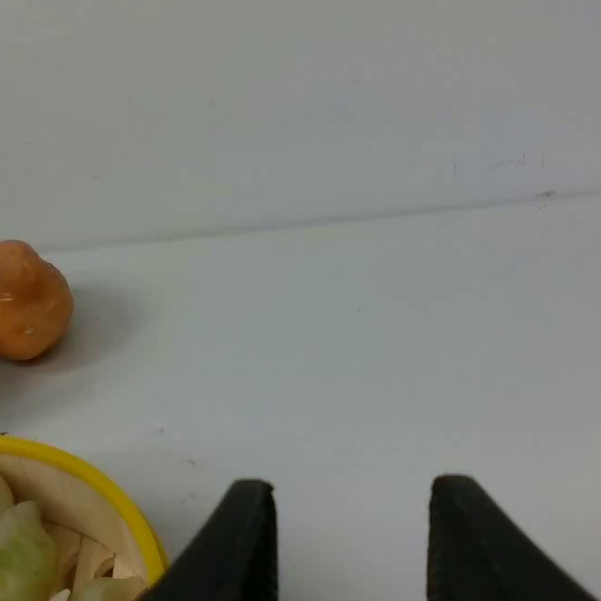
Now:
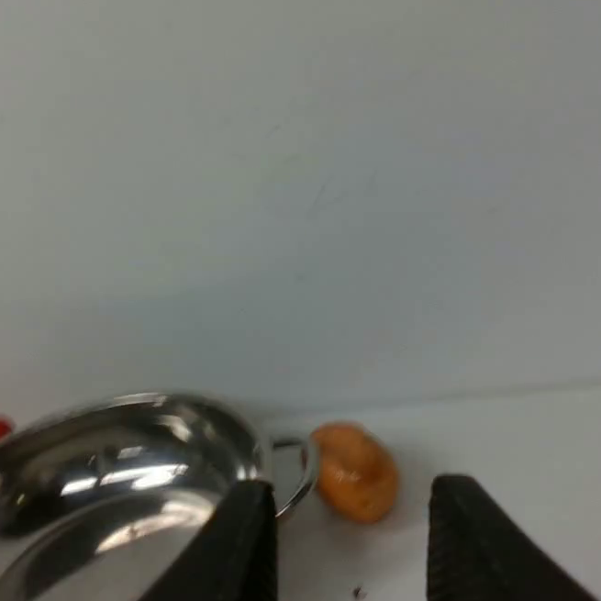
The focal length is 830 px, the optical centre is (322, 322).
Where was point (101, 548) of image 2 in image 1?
out of view
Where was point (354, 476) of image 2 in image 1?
[6, 297]
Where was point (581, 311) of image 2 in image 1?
[301, 130]
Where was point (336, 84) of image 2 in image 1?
out of view
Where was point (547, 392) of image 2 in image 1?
[265, 232]
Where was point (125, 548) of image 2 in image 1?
out of view
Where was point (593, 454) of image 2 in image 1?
[308, 285]
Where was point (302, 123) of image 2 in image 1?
out of view
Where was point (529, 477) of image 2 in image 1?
[235, 310]
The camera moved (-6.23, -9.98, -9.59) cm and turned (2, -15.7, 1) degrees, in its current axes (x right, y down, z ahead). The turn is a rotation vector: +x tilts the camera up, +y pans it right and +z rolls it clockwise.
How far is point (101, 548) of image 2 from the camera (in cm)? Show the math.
In image 1: out of view, so can't triangulate
Estimated depth ≈ 62.6 cm
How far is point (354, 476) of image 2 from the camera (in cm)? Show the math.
In image 1: (6, 297)
Lens distortion: small
Without the rotation = (6, 297) rotated by (-2, 15.7, -1) degrees = (247, 330)
Parallax in y = 330 - 476 = -146 px
Pixels from centre = 330 - 322 = 8 px
Depth = (focal length · move down - pixels from centre · move ahead) / parallax = (830 · (-9.98) - 8 · (-9.59)) / (-146) = (-8283.4 - (-76.72)) / (-146) = -8206.68 / (-146) = 56.2 cm
